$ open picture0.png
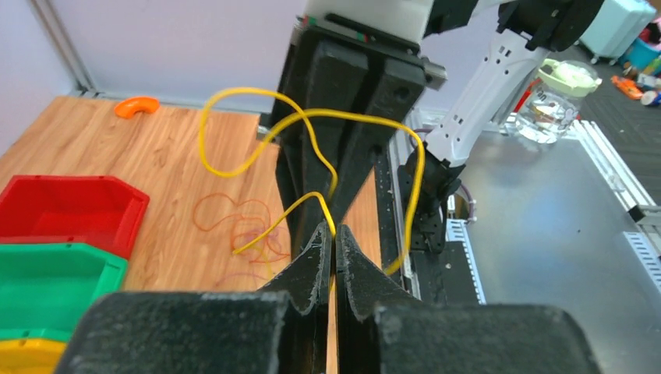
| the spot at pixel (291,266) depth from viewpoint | 94 millimetres. |
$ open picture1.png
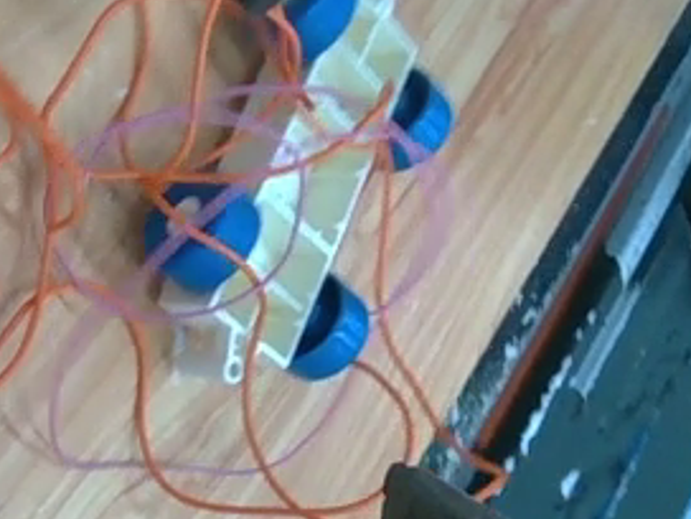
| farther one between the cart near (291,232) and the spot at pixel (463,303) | The spot at pixel (463,303). |
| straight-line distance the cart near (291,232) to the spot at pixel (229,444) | 61 millimetres. |
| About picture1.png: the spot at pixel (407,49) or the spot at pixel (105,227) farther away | The spot at pixel (407,49). |
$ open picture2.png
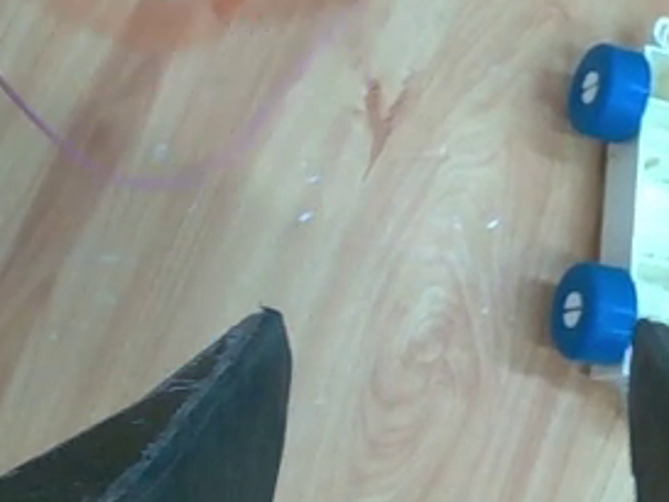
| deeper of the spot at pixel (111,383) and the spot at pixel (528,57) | The spot at pixel (528,57). |
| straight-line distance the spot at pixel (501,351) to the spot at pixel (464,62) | 84 millimetres. |
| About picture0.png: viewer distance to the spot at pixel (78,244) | 447 millimetres. |
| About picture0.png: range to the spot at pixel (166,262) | 528 millimetres. |
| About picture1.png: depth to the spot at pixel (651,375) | 466 millimetres. |
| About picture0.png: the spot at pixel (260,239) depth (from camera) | 570 millimetres. |
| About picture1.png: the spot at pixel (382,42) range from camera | 300 millimetres. |
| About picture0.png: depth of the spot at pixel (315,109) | 157 millimetres. |
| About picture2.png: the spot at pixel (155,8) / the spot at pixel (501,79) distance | 99 millimetres. |
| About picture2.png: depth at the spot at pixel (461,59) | 305 millimetres. |
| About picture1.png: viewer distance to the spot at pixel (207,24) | 279 millimetres. |
